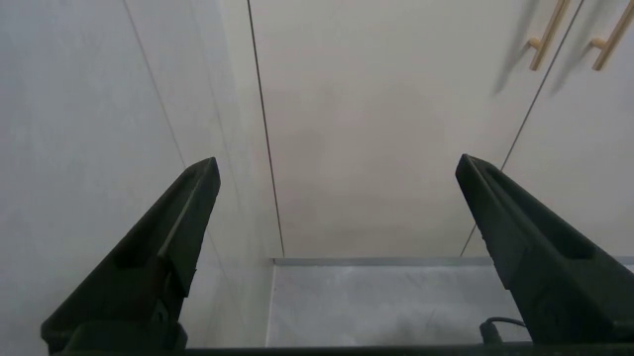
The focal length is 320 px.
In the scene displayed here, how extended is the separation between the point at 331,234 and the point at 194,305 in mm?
408

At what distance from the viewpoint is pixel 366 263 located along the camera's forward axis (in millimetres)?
802

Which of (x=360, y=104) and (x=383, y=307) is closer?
(x=360, y=104)

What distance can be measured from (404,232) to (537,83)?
0.366 m

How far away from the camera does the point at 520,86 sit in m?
0.465

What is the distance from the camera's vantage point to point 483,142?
21.12 inches

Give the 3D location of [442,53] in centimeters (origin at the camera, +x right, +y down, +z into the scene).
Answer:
(16.7, -17.0, 42.9)

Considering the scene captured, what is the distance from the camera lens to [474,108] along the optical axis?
0.488 meters

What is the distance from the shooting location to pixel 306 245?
714 millimetres

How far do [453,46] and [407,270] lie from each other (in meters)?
0.545

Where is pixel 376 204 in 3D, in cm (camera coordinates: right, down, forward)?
(11.7, 4.3, 62.7)

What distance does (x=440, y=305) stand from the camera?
0.745 metres

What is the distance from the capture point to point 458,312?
735 millimetres

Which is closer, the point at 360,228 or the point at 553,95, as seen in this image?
the point at 553,95

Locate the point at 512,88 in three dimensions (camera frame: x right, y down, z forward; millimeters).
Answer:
(285, -135, 467)

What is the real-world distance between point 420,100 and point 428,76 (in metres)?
0.037

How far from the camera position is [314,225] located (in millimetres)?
668

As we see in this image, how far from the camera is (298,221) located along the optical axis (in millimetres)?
654

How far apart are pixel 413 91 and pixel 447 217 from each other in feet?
1.014

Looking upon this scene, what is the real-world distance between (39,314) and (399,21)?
16.87 inches
